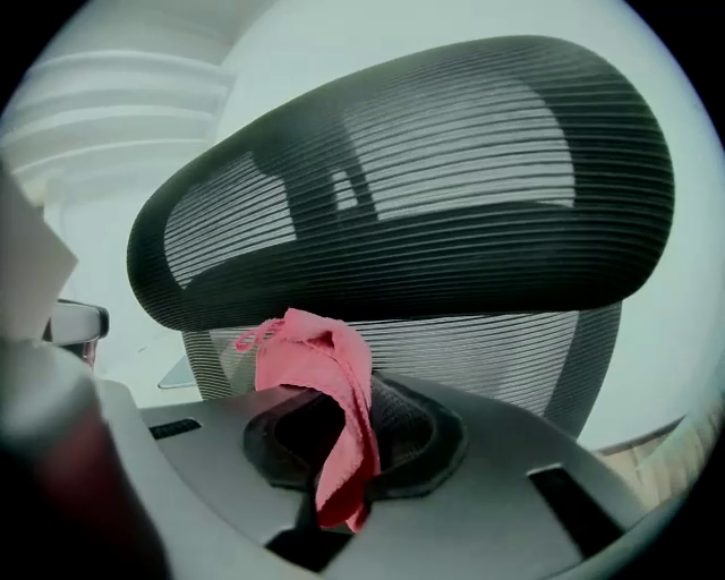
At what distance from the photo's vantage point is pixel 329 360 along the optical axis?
0.327 ft

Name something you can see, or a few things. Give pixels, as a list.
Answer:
- black mesh chair (431, 170)

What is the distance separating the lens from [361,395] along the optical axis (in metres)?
0.10

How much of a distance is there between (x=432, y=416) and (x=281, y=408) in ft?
0.20

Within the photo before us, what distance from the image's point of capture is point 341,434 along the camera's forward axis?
0.09m

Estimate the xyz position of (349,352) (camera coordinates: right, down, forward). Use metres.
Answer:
(-0.008, 0.040, 0.100)

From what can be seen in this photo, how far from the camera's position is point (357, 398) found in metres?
0.09

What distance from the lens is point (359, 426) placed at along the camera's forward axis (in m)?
0.09

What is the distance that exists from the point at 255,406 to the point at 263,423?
11 millimetres

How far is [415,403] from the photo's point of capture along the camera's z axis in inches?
2.52

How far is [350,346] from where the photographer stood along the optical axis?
10.1cm

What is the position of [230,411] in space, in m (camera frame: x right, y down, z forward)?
(-0.050, 0.047, 0.046)

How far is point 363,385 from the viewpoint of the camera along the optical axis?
3.81 inches
